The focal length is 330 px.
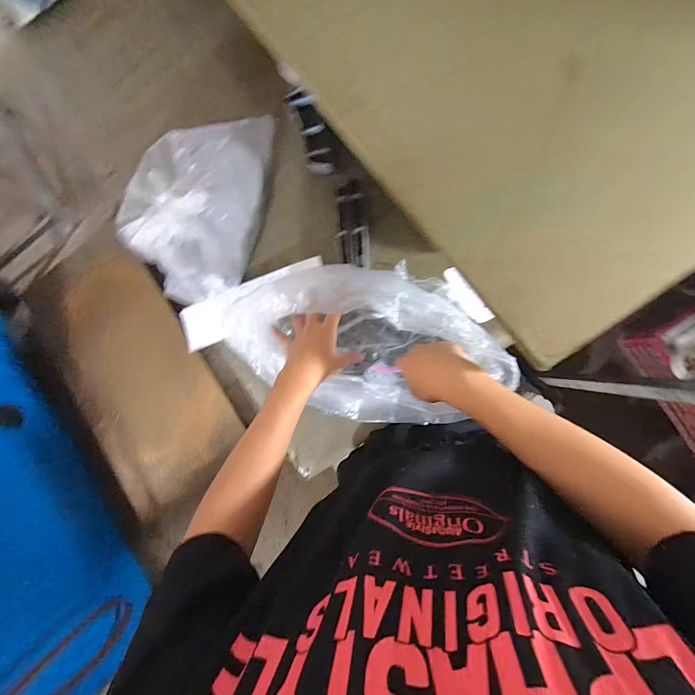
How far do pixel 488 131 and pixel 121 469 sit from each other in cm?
168.1

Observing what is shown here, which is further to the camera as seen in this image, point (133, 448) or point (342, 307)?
point (133, 448)

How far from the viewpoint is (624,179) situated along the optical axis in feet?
1.14

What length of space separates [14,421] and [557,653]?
6.693ft

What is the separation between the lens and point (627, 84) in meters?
0.34

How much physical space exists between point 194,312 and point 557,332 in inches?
25.42

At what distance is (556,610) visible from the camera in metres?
0.19

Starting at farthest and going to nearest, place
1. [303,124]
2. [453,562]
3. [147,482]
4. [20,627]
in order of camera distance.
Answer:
[147,482] > [20,627] > [303,124] > [453,562]

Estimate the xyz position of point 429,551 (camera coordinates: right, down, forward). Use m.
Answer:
(0.064, 0.158, 0.257)

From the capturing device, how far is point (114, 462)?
1404mm

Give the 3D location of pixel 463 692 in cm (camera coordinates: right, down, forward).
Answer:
(5.8, 17.2, 16.6)

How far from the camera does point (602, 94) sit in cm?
34.4

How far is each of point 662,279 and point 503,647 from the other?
1.172ft

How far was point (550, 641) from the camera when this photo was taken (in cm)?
17.4

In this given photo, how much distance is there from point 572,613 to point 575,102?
454 millimetres

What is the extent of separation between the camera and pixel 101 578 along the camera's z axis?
1237 millimetres

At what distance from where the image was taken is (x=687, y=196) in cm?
33.5

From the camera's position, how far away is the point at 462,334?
1.540 ft

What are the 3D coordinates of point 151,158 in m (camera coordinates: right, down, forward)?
(-0.359, -0.345, 0.605)

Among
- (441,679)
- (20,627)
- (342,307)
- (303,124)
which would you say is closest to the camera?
(441,679)

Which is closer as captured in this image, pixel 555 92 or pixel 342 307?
pixel 555 92

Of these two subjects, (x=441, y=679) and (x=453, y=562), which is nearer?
(x=441, y=679)

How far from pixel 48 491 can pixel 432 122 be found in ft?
5.87
